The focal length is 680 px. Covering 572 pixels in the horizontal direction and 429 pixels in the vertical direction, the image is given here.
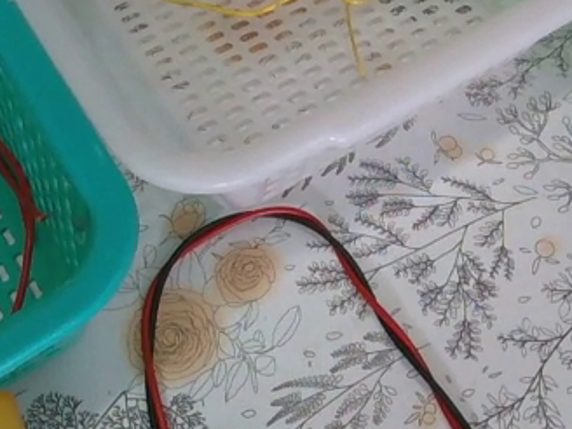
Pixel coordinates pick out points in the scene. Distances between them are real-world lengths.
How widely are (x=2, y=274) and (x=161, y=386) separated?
9.0 cm

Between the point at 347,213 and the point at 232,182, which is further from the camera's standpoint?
the point at 347,213

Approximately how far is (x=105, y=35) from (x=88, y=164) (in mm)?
174

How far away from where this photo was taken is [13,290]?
0.30 metres

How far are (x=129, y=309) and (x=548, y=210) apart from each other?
0.20 metres

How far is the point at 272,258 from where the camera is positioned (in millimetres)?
312

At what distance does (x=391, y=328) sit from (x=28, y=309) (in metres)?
0.15

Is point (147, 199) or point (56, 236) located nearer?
point (56, 236)

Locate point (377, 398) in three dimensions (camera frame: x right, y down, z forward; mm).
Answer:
(38, 76, 284)

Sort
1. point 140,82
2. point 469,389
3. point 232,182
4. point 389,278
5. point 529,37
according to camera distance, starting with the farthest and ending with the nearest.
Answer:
point 140,82 → point 389,278 → point 469,389 → point 529,37 → point 232,182

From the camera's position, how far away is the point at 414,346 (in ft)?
0.95

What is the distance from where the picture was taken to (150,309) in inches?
11.78

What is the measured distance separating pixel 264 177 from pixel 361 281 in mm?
105

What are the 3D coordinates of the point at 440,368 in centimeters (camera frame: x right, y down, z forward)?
(6.5, 6.5, 28.9)

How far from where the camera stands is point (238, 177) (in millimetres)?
211

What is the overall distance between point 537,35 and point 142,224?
191 mm

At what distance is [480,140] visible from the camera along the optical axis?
339 mm

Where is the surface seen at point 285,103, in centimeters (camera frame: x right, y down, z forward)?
(0.0, -5.6, 34.3)

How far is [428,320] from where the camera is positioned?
299 millimetres

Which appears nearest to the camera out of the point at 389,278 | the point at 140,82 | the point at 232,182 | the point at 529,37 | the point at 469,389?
the point at 232,182

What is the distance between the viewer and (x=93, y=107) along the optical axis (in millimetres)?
223

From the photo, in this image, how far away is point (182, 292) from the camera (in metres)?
0.31

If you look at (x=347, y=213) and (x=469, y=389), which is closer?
(x=469, y=389)
